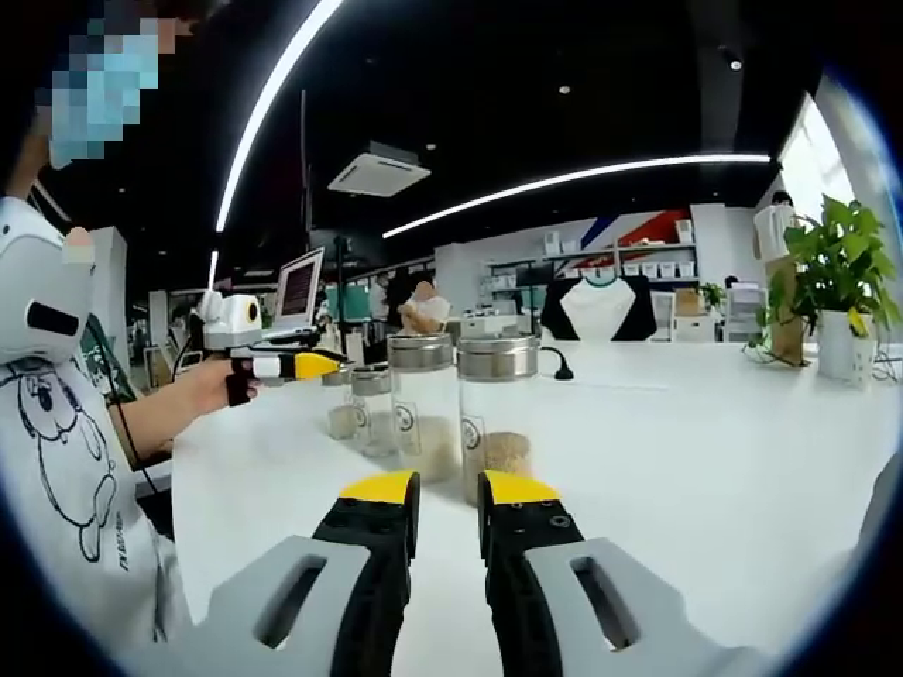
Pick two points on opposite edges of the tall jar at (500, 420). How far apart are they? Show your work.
Real span ≈ 4.7 cm
Endpoints: (460, 420), (531, 420)
Span in pixels = 531 - 460 = 71 px
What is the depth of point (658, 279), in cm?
391.8
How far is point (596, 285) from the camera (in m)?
1.123
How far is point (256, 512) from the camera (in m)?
0.169
